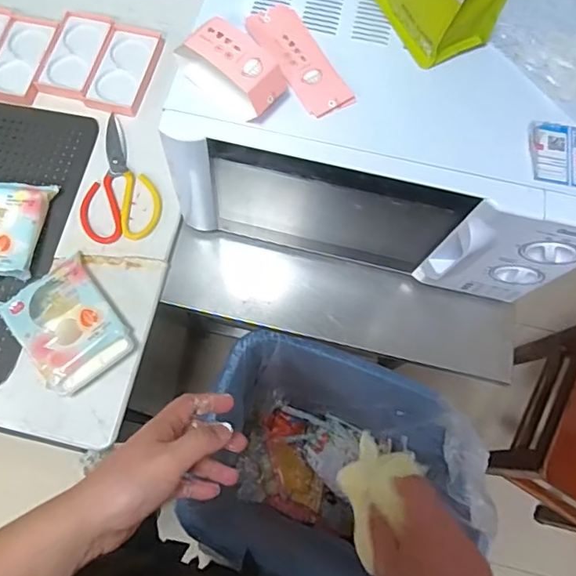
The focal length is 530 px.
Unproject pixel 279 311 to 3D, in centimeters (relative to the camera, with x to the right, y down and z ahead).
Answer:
(-1.4, 2.7, 72.1)

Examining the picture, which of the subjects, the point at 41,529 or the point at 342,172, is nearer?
the point at 41,529

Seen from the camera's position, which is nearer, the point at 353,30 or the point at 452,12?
the point at 452,12

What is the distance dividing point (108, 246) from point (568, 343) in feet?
3.339

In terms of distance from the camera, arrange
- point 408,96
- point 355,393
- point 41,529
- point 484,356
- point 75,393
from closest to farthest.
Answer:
point 41,529
point 408,96
point 75,393
point 484,356
point 355,393

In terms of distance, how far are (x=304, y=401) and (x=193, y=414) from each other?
3.092ft

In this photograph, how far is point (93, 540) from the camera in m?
0.389

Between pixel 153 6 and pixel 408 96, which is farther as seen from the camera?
pixel 153 6

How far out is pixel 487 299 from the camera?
737mm

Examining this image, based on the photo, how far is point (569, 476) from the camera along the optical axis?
1.168m

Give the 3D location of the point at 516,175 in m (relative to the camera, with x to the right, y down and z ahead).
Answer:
(0.211, -0.109, 0.501)

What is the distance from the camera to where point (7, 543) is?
363 mm

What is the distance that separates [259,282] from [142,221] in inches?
7.25

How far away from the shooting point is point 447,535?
18.41 inches

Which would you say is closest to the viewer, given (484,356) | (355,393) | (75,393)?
(75,393)

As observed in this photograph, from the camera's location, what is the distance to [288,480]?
1.404 m

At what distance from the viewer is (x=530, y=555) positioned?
1.469m

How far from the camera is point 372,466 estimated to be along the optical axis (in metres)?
0.516

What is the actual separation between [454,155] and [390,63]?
117mm

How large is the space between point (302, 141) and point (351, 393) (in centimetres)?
75.1

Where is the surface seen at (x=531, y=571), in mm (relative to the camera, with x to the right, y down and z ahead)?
(596, 688, 1462)

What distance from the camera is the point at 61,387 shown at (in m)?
0.629

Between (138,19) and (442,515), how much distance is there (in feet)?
2.674
